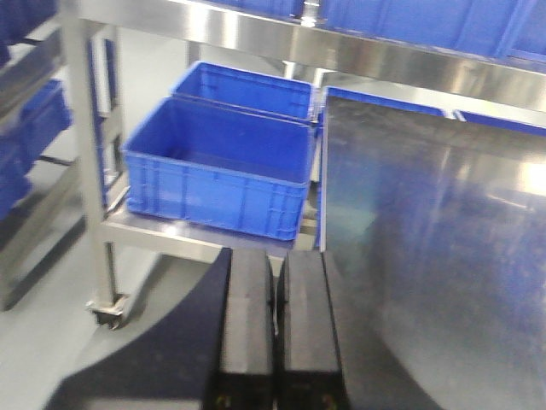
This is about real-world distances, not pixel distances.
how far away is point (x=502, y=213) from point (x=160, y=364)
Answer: ~0.513 m
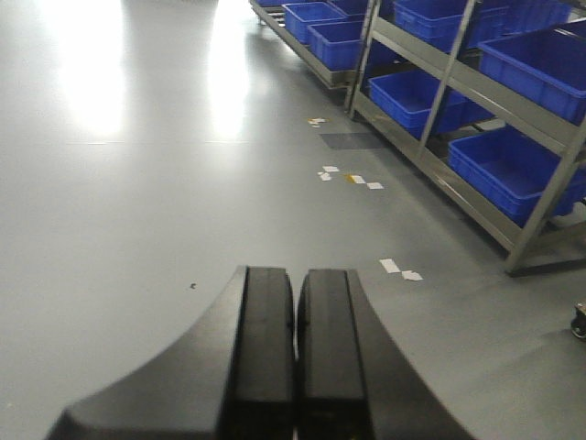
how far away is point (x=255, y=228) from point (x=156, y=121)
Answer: ~0.917 m
